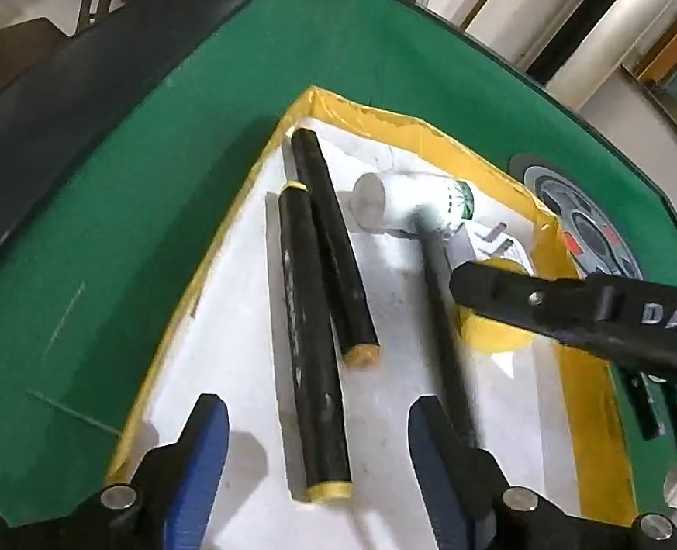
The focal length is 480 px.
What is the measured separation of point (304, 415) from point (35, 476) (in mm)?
92

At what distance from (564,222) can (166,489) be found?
0.423m

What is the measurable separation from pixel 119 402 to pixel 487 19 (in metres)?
2.443

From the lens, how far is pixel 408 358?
0.679 feet

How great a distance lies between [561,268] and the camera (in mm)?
271

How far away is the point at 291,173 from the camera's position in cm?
23.5

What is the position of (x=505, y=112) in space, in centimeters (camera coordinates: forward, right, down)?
(52.8, 20.3, -19.5)

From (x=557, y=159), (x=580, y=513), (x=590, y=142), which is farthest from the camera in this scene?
(x=590, y=142)

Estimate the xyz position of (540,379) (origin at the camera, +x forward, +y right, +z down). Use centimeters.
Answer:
(23.2, 10.7, 5.5)

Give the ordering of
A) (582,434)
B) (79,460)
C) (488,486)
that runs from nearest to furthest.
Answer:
(488,486)
(79,460)
(582,434)

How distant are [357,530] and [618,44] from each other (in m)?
2.205

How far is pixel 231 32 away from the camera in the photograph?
0.326 m

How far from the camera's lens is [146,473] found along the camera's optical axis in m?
0.084

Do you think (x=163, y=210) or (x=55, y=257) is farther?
(x=163, y=210)

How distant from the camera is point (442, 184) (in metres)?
0.254

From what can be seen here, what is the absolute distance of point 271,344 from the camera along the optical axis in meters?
0.175

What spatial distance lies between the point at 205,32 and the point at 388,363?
0.866 feet

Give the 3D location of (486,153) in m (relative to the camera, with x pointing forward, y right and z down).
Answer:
(0.413, 0.136, -0.111)

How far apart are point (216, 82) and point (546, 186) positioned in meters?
0.331

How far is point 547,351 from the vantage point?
0.243m

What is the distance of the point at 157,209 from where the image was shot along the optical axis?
195 mm

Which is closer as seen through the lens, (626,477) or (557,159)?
(626,477)

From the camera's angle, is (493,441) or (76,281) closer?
(76,281)
